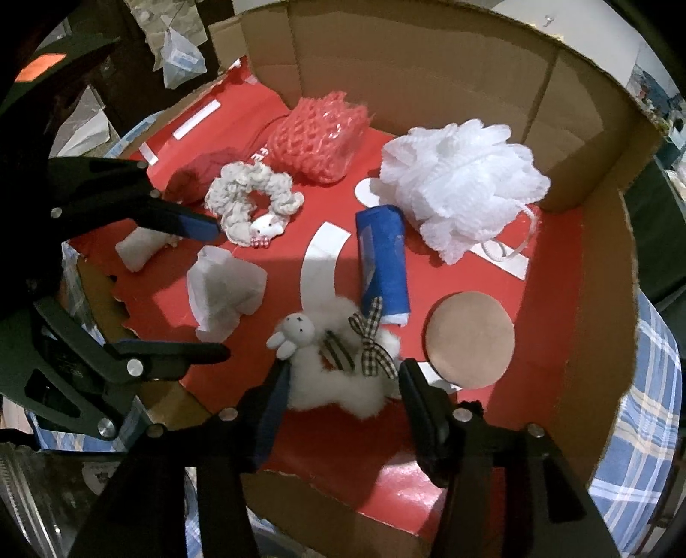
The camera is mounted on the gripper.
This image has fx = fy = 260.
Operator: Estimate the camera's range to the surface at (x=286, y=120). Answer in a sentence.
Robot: From the lens, the surface at (x=286, y=120) is about 149 millimeters away.
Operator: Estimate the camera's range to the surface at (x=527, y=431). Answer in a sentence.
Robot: From the lens, the surface at (x=527, y=431) is about 62 millimeters away.
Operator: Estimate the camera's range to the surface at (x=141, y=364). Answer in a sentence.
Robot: From the lens, the surface at (x=141, y=364) is about 77 millimeters away.
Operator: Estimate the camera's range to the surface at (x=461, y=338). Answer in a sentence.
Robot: From the lens, the surface at (x=461, y=338) is about 128 millimeters away.
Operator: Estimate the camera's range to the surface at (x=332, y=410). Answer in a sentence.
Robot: From the lens, the surface at (x=332, y=410) is about 125 millimeters away.
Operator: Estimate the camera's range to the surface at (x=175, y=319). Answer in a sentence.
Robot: From the lens, the surface at (x=175, y=319) is about 147 millimeters away.
